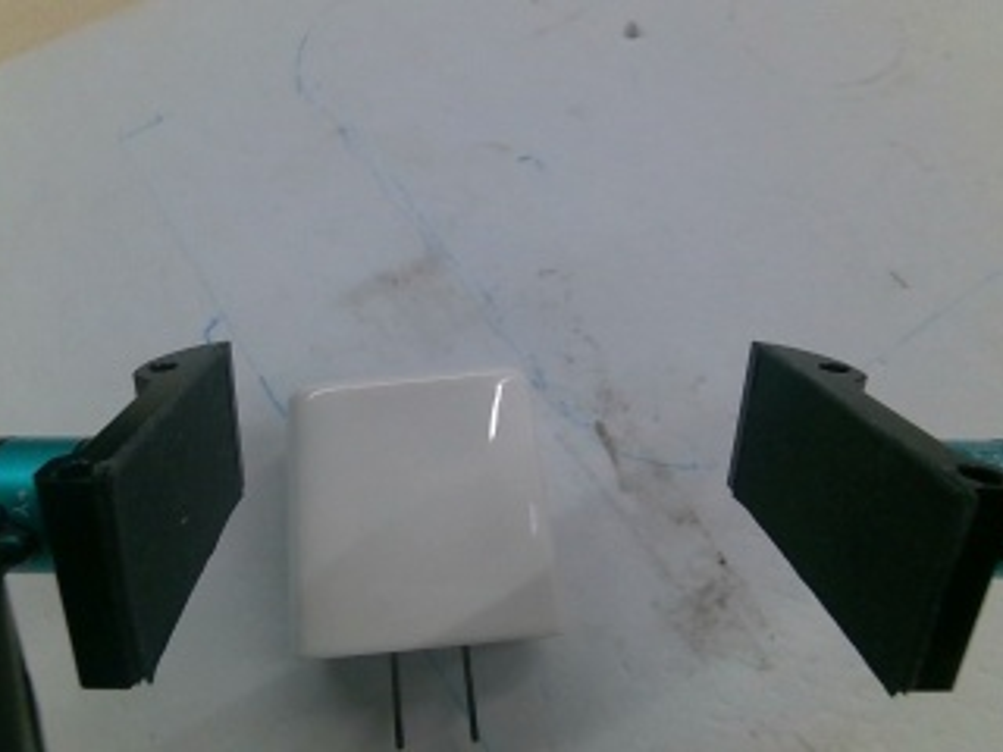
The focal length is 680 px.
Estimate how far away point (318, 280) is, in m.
0.170
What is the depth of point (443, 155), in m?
0.185
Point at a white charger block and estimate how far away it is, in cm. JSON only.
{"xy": [418, 490], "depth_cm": 12.0}
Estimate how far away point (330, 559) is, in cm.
11.6
